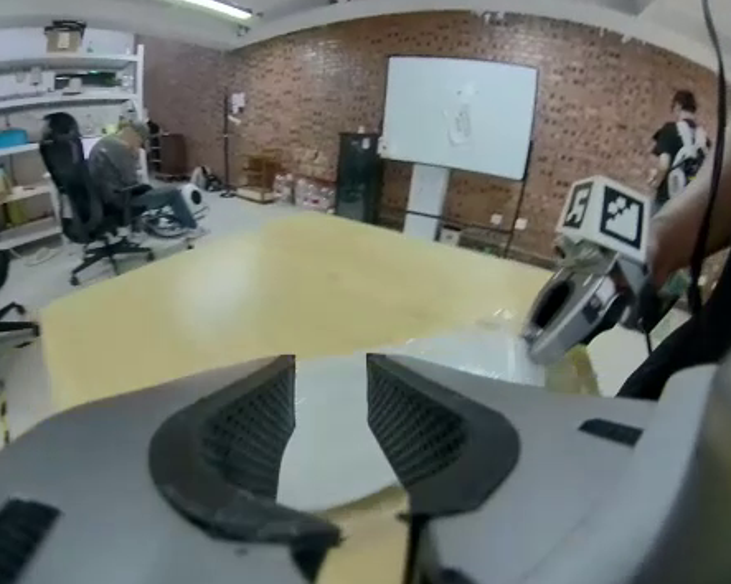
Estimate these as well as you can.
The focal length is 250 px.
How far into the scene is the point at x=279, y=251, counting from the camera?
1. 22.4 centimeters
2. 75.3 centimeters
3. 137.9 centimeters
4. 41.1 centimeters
4. 41.1 centimeters
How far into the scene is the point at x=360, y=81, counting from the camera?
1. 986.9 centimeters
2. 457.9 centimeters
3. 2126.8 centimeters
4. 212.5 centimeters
4. 212.5 centimeters
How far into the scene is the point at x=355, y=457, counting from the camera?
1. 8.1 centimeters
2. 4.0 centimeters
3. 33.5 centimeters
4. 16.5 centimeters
4. 16.5 centimeters
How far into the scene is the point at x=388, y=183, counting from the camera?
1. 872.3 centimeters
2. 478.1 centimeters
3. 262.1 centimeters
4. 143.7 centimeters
3. 262.1 centimeters
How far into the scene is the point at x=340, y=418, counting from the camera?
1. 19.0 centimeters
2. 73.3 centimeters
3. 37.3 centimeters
1. 19.0 centimeters
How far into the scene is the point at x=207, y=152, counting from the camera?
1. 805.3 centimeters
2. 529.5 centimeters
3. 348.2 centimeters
3. 348.2 centimeters
